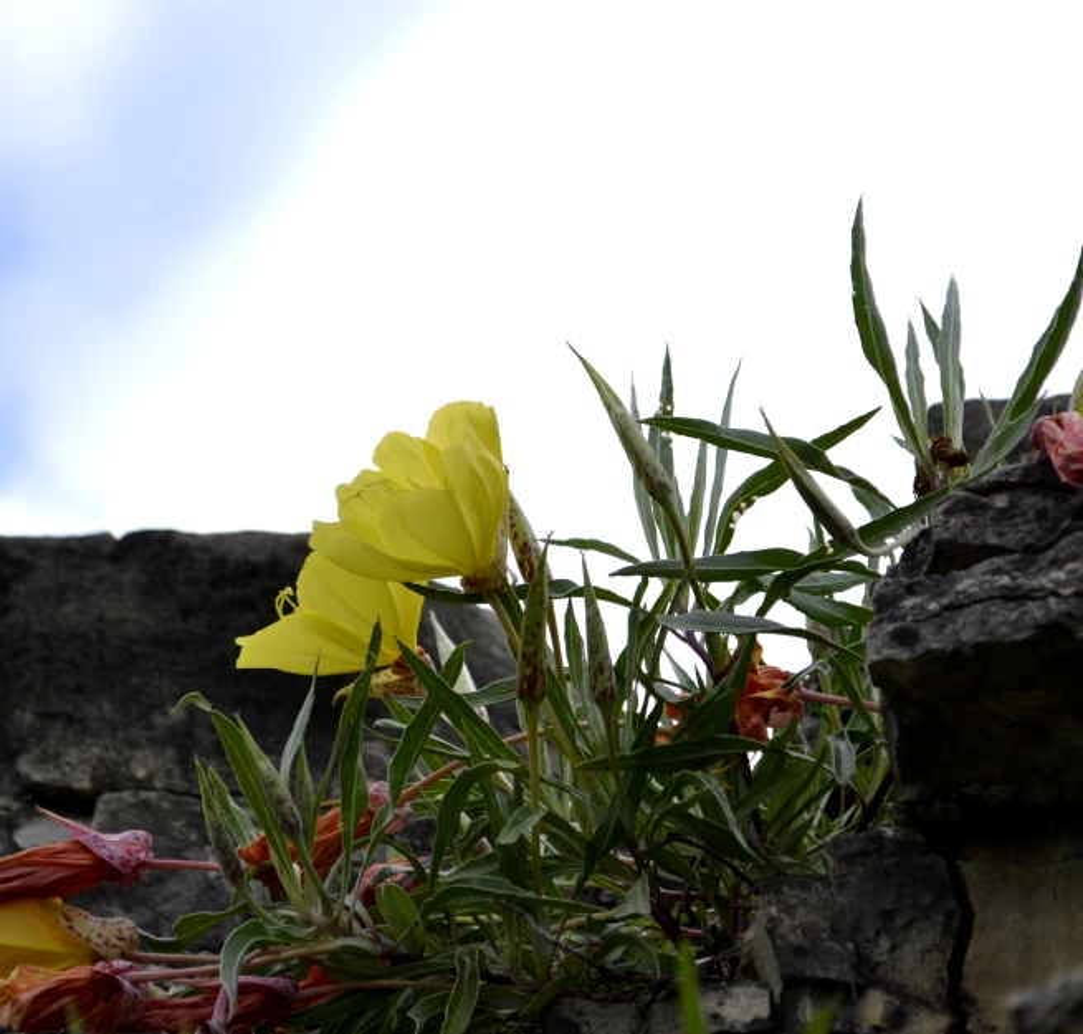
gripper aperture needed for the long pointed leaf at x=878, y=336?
Roughly 0.9 centimeters.

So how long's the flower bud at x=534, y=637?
Roughly 5.3 centimeters at its longest.

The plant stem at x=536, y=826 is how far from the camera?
It's roughly 73.4 centimeters from the lens.

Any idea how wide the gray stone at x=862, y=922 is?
Just about 7.2 centimeters.

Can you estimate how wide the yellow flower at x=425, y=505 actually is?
Somewhere near 7.1 centimeters.

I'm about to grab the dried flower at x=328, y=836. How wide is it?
It's about 1.8 centimeters across.

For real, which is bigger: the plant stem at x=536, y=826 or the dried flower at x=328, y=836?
The plant stem is the bigger object.

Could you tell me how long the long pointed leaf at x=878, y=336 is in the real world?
Probably 9.9 centimeters.

